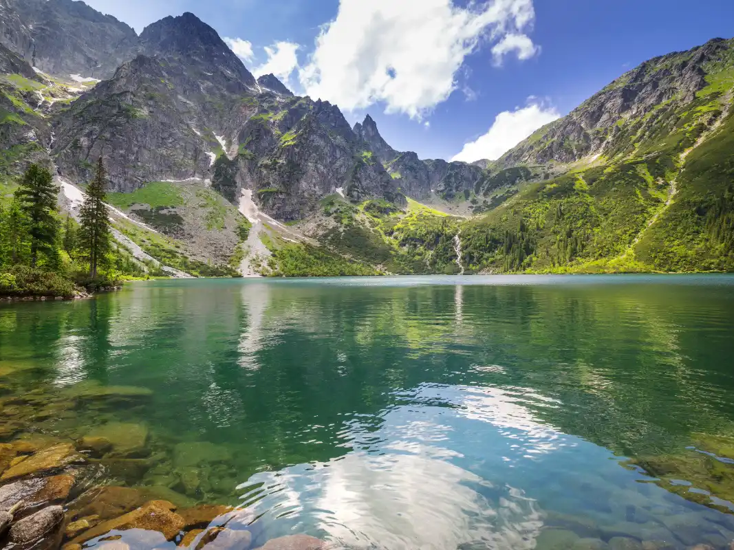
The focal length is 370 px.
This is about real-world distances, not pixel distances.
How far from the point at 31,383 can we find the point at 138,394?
281 inches

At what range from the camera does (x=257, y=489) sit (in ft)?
37.1

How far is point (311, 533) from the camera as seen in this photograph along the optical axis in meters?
9.51

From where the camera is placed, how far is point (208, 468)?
12.5 meters

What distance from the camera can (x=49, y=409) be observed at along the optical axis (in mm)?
17006

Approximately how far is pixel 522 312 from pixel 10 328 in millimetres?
63996

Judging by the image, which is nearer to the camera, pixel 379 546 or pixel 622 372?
pixel 379 546

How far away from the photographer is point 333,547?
8.96 metres

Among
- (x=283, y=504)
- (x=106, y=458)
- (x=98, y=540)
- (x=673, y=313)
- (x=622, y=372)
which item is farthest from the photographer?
(x=673, y=313)

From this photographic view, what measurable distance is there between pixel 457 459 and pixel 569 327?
34.6 meters

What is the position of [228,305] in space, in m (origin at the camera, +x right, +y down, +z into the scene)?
(-27.03, 6.06, 71.37)

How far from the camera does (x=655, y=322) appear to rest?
147ft

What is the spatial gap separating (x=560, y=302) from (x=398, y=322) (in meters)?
37.6

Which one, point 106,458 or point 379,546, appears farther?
point 106,458

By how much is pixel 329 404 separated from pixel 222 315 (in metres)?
41.6

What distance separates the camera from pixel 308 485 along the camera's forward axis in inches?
461

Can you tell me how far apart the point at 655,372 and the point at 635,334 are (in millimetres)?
15179

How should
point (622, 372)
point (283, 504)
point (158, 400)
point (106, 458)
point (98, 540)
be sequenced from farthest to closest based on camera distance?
point (622, 372), point (158, 400), point (106, 458), point (283, 504), point (98, 540)

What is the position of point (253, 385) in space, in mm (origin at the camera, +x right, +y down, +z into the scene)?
(-6845, 6656, 22055)

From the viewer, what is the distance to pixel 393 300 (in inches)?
3156

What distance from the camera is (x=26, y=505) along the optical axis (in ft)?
30.1

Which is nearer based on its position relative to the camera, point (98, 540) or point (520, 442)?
point (98, 540)

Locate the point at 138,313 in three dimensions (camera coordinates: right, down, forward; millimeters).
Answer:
(-35408, 5982, 56135)
